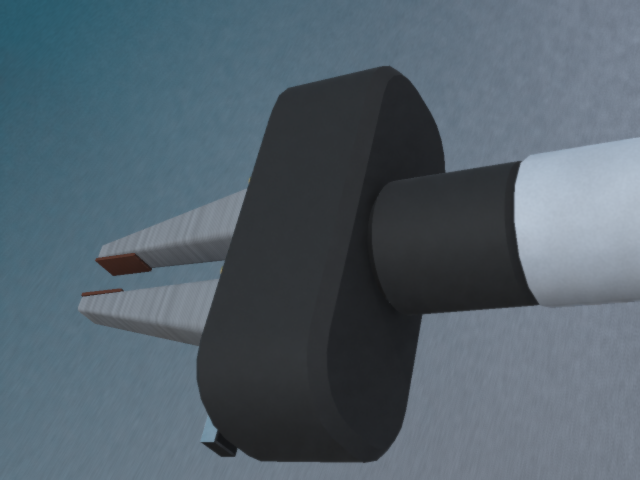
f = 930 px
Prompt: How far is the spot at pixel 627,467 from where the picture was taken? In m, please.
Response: 1.65 metres, roughly.

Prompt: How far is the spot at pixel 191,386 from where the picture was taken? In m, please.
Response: I'd estimate 1.76 metres.

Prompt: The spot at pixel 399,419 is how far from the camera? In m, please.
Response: Approximately 0.27 metres.

